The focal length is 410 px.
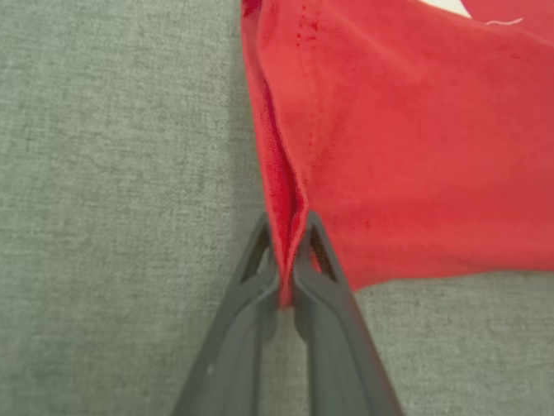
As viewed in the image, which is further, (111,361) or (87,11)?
(87,11)

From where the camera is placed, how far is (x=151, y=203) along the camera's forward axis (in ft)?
0.331

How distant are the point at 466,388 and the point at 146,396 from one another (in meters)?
0.080

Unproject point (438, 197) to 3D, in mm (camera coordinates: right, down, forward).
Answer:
(48, -3, 120)

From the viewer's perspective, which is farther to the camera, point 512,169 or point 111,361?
point 512,169

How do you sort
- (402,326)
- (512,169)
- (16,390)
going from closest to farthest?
(16,390) < (402,326) < (512,169)

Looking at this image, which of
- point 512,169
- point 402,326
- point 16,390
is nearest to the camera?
point 16,390

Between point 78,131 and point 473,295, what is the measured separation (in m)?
0.115

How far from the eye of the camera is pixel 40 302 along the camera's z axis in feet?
0.297

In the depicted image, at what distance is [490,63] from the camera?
0.138m

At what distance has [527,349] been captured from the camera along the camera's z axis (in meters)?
0.113

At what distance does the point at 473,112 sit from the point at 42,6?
13.9 centimetres

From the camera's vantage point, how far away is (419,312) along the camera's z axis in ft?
0.355

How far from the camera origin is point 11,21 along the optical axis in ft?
0.353

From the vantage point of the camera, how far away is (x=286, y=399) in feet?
0.316

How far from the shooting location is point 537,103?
5.51 inches

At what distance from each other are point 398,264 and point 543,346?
4.8 cm

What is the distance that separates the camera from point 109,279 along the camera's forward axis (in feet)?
0.311

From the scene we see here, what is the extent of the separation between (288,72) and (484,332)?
0.092 m

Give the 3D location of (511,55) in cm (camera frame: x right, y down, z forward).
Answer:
(8.5, -5.5, 14.0)

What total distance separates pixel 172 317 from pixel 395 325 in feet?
0.185

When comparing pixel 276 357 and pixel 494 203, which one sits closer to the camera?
pixel 276 357

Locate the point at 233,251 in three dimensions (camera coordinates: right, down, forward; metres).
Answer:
(-0.011, 0.011, 0.102)
